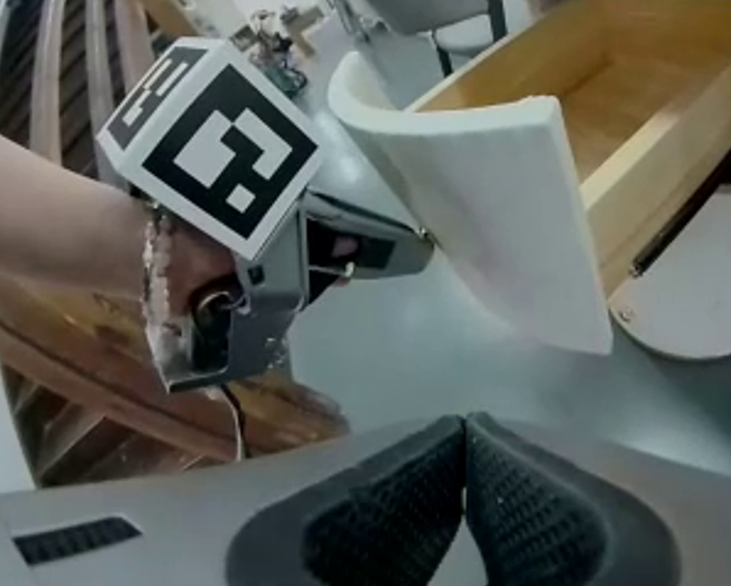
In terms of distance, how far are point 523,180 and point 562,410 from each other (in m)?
0.723

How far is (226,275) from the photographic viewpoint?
196mm

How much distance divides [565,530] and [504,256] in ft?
0.500

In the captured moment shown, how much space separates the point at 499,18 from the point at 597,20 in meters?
0.550

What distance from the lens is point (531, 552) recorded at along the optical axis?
0.078m

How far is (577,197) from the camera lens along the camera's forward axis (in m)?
0.136

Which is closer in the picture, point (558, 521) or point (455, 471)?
point (558, 521)

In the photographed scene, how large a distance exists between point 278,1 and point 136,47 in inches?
138.46

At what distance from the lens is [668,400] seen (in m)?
0.563

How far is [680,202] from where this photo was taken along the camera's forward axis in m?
0.197

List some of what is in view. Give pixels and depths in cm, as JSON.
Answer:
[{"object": "open drawer", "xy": [616, 126], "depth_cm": 28.7}]

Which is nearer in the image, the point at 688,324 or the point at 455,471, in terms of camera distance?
the point at 455,471

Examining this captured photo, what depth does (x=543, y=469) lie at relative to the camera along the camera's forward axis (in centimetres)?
7.6

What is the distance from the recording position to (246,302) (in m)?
0.184

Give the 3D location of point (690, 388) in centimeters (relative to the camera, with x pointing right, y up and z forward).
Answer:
(60.0, -21.5, 54.1)

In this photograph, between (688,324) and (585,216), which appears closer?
(585,216)

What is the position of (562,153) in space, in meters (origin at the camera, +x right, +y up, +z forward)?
(0.073, 0.052, 0.118)

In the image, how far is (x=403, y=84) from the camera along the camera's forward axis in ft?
6.925
